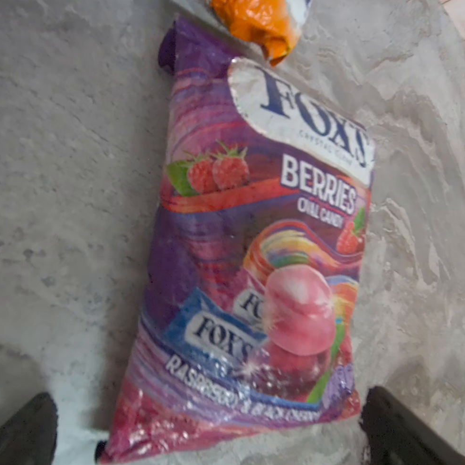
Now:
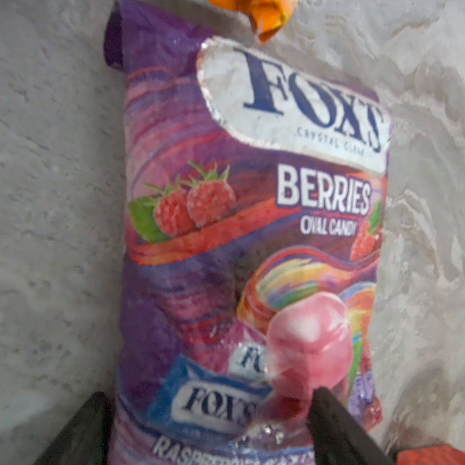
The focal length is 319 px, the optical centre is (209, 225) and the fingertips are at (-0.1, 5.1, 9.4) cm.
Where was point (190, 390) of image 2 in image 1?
[201, 319]
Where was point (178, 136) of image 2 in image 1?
[210, 120]
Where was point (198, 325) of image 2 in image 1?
[212, 265]
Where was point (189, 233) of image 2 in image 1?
[212, 192]
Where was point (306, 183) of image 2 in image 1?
[304, 173]
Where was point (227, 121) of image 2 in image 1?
[247, 114]
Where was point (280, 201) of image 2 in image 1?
[283, 182]
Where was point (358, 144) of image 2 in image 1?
[347, 155]
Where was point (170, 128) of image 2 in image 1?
[205, 113]
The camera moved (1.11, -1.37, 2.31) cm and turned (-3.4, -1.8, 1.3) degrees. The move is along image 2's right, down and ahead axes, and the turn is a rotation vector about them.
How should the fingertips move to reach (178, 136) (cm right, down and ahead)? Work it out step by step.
Same point in image 1: (210, 120)
Lens distortion: small
Corrected for the turn = (210, 120) rotated by (3.4, 1.8, -1.3) degrees = (218, 98)
Disparity in x = 218 − 178 = 40 px
Pixels from centre = 218 − 209 = 9 px
Depth = (focal length × move right − pixels from centre × move ahead) ÷ disparity = (319 × 1.11 − 9 × 2.31) ÷ 40 = (354.09 − 20.79) ÷ 40 = 333.3 ÷ 40 = 8.3 cm
Right of the camera = (x − centre x) × depth ÷ focal length = (178 − 209) × 8.3 ÷ 319 = -0.8 cm
Down from the camera = (y − centre y) × depth ÷ focal length = (136 − 225) × 8.3 ÷ 319 = -2.3 cm
From the fingertips = (right, down, depth) − fingertips = (-0.8, -2.3, 8.3) − (-0.1, 5.1, 9.4) = (-0.7, -7.4, -1.1) cm
Between the fingers? no
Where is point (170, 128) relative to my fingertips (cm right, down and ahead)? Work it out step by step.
Same point in image 1: (205, 113)
Lens distortion: small
Corrected for the turn = (205, 113) rotated by (3.4, 1.8, -1.3) degrees = (212, 91)
Disparity in x = 212 − 170 = 42 px
Pixels from centre = 212 − 209 = 3 px
Depth = (focal length × move right − pixels from centre × move ahead) ÷ disparity = (319 × 1.11 − 3 × 2.31) ÷ 42 = (354.09 − 6.93) ÷ 42 = 347.16 ÷ 42 = 8.3 cm
Right of the camera ≈ -1.0 cm
Down from the camera ≈ -2.3 cm
From the fingertips = (right, down, depth) − fingertips = (-1.0, -2.3, 8.3) − (-0.1, 5.1, 9.4) = (-0.9, -7.4, -1.1) cm
Between the fingers? no
